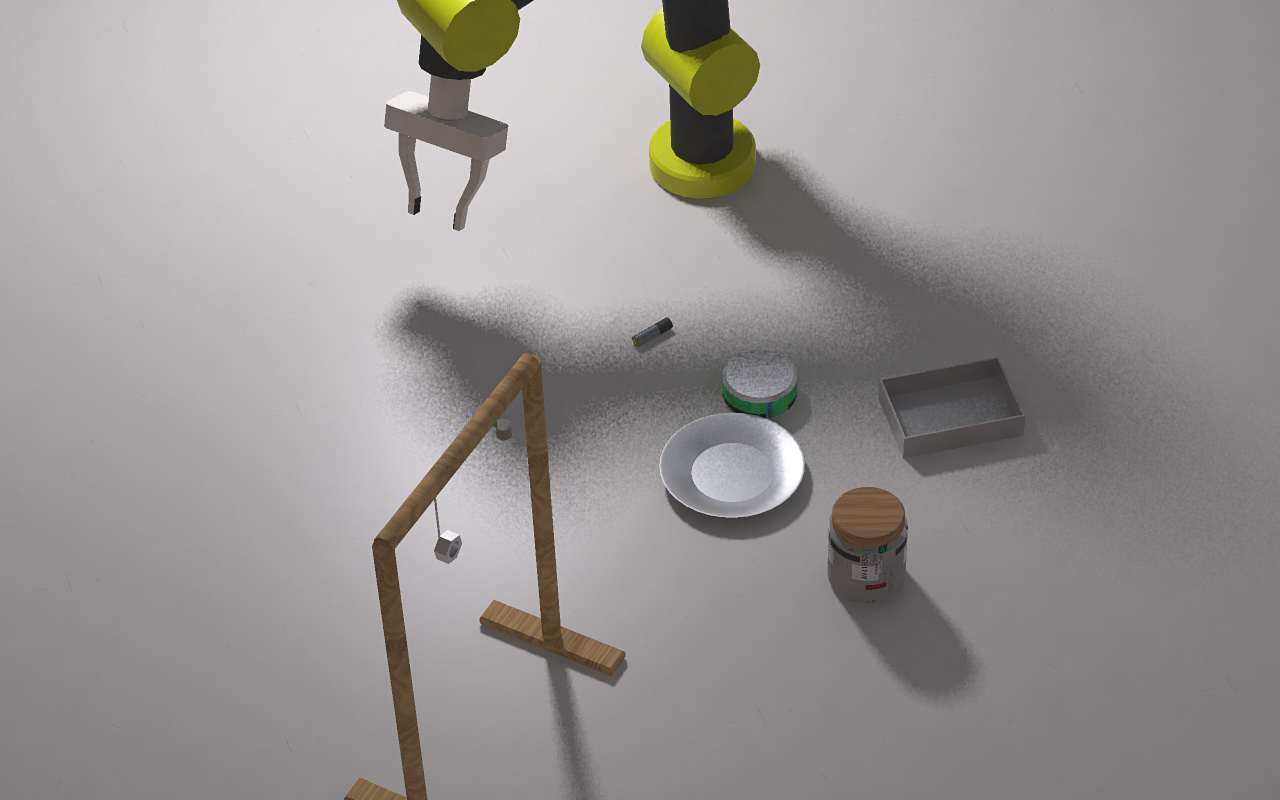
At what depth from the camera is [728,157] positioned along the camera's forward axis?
369.6cm

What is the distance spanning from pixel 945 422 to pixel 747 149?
49.2cm

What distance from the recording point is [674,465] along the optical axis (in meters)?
3.36

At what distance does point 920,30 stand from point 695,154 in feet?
1.37

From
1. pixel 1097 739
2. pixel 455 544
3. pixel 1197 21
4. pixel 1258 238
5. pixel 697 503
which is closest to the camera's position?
pixel 455 544

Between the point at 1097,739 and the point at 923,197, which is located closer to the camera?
the point at 1097,739

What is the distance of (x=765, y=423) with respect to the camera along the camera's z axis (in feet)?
11.15

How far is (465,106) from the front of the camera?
11.377 ft

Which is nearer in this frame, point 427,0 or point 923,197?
point 427,0

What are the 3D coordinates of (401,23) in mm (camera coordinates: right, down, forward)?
(-311, -491, 3960)

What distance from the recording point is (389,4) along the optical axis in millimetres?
3989

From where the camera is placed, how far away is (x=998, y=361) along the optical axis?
3.44 m

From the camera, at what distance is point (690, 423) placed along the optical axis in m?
3.40

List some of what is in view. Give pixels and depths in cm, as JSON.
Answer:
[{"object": "battery", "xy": [652, 332], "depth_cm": 351.5}, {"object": "nut", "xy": [448, 547], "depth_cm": 284.9}]

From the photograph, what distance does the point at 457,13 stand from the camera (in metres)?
3.35

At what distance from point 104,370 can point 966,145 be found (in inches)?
42.84

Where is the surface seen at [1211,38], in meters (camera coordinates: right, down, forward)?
(0.732, -0.463, 3.886)

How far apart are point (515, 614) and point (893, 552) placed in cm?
40.5
